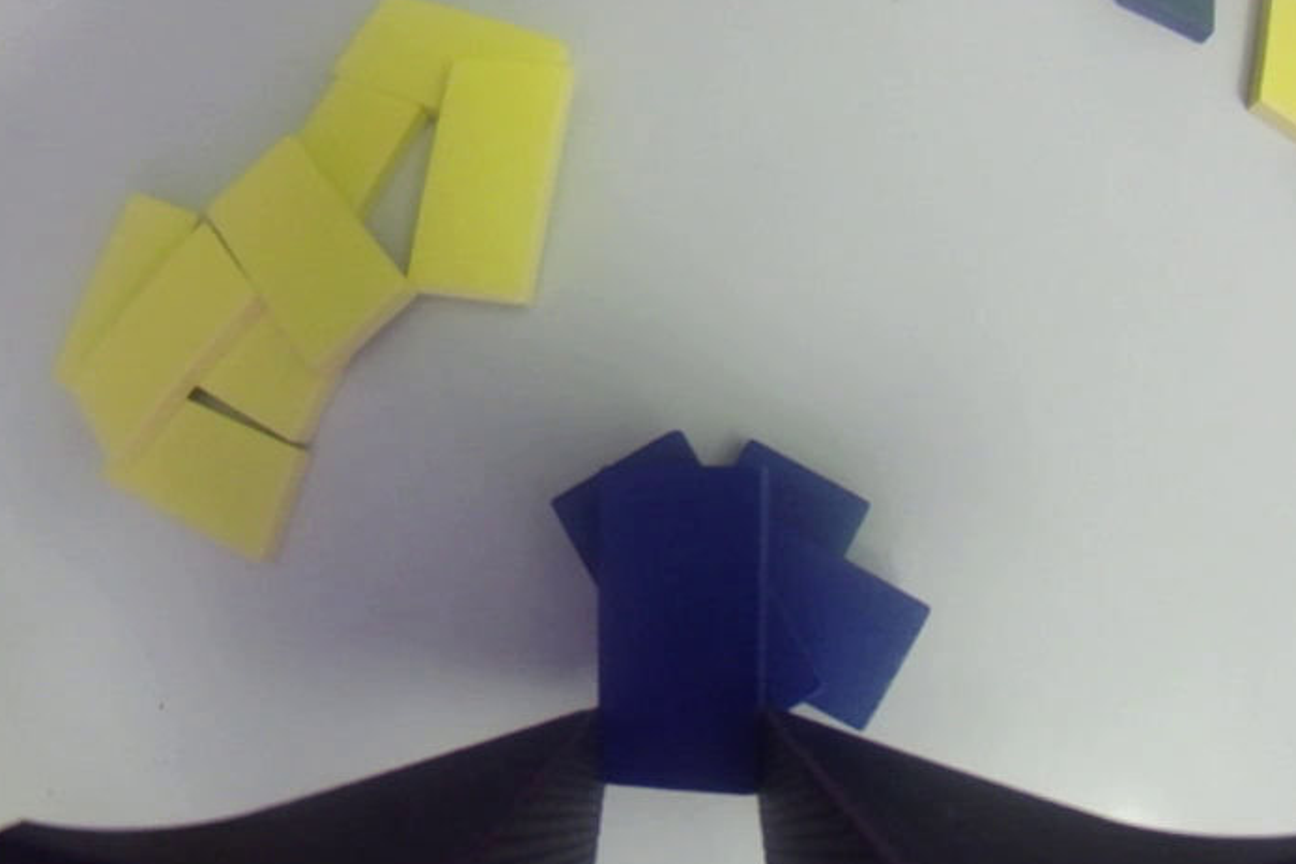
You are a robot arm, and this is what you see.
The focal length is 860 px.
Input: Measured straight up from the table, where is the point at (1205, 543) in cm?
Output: 0.0
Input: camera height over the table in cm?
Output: 13.5
